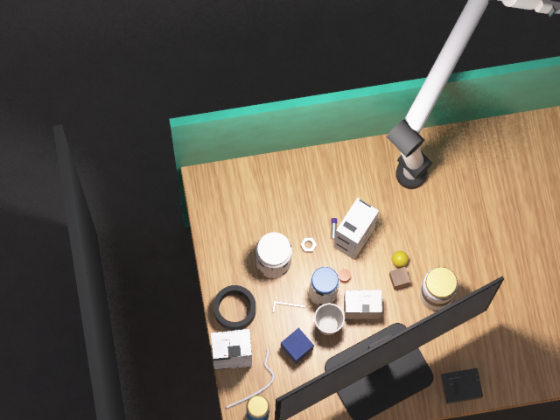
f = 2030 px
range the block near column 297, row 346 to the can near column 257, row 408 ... 0.2 meters
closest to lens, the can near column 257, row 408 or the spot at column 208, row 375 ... the can near column 257, row 408
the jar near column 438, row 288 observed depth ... 4.7 meters
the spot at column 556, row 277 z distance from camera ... 4.9 meters
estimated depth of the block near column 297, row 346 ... 4.7 meters
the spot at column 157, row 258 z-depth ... 5.5 meters
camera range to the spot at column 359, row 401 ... 4.8 meters
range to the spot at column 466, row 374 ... 4.8 meters
